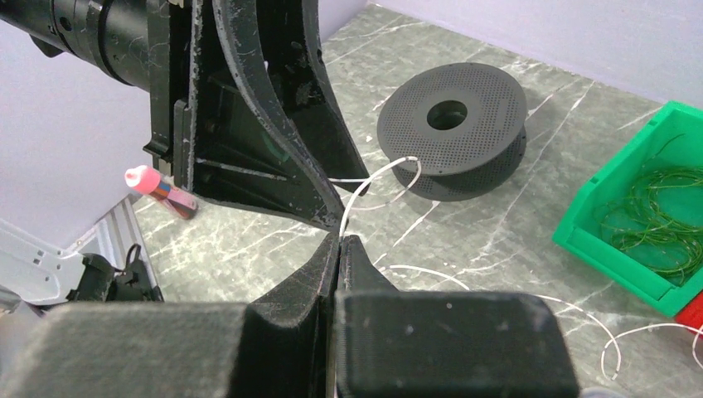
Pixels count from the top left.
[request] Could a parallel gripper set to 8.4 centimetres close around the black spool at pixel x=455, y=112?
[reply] no
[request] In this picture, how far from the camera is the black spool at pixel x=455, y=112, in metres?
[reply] 0.508 metres
